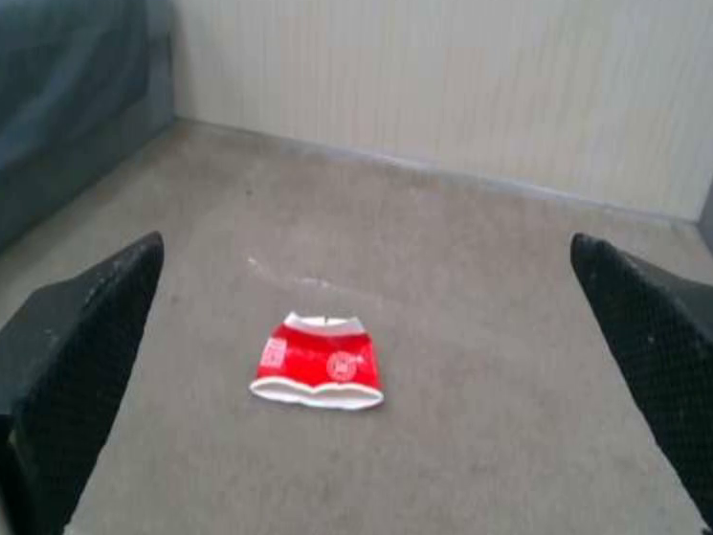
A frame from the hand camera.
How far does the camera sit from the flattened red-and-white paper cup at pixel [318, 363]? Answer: Looks like 62.3 cm.
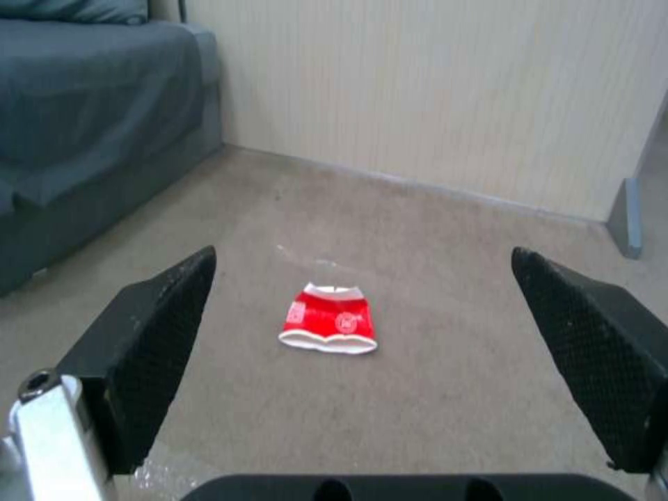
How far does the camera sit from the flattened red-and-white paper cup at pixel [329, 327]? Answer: Looks like 60.3 cm.
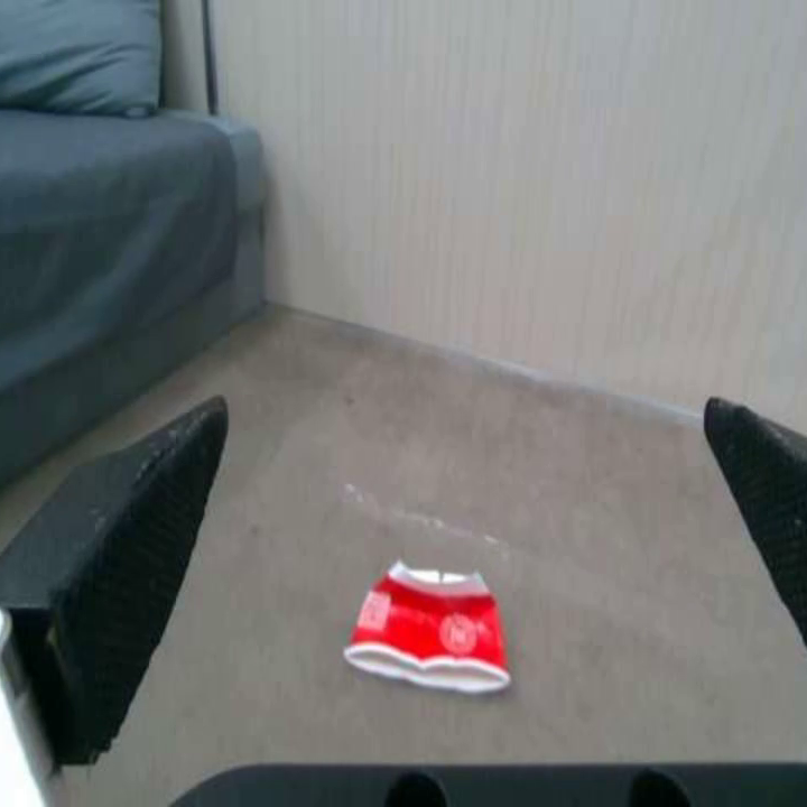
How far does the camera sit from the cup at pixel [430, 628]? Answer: Looks like 58.5 cm.
